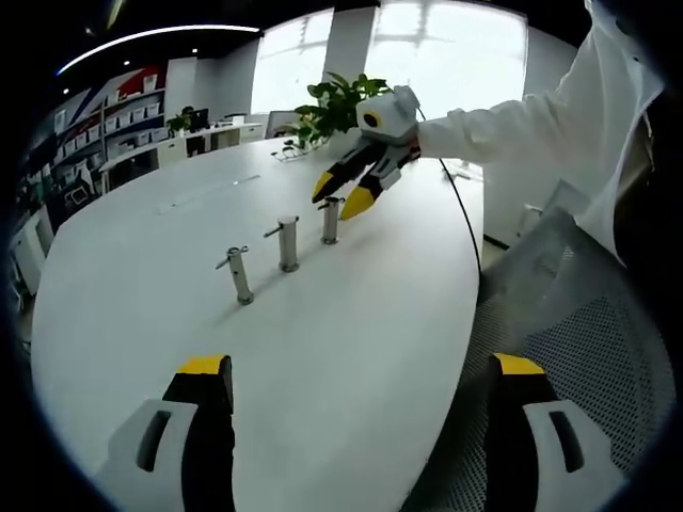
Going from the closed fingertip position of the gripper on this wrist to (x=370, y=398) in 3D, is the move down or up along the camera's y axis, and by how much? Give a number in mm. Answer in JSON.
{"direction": "down", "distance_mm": 54}

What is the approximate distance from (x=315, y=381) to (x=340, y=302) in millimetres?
95

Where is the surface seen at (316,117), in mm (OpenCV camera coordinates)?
(-157, -564, 756)

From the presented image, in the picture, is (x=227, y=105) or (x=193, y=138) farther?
(x=227, y=105)

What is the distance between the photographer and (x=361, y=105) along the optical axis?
0.815 feet

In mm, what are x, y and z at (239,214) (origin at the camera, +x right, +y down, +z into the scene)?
(-211, -82, 365)

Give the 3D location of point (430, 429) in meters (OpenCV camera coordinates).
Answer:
(0.061, 0.137, 0.138)

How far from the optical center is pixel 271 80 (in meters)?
2.741

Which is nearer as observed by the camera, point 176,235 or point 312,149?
point 176,235

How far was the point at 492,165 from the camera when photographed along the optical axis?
1.834m

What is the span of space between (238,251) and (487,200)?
2427 millimetres

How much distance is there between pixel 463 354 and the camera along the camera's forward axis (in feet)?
0.659

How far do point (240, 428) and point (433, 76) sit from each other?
2.757 m

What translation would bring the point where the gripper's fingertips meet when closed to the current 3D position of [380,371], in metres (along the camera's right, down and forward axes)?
(0.018, 0.039, 0.065)

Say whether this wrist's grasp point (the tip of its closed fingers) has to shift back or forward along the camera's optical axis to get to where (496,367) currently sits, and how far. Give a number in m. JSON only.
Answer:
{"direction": "back", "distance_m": 0.030}

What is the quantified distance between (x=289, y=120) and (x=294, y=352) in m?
2.230

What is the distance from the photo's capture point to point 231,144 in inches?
105.31

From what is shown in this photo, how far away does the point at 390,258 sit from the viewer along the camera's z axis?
12.52 inches

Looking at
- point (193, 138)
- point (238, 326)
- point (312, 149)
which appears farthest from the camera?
point (193, 138)

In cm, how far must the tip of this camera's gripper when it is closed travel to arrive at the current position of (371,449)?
8.2

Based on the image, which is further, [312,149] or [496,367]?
[312,149]

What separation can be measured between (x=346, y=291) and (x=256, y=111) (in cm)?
444.1

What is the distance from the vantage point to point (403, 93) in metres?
0.226

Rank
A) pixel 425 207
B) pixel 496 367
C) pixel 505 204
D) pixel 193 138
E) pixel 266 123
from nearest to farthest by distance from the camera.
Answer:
pixel 496 367, pixel 425 207, pixel 505 204, pixel 193 138, pixel 266 123

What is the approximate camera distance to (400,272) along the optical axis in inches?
11.70

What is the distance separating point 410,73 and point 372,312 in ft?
8.775

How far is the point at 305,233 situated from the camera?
13.46 inches
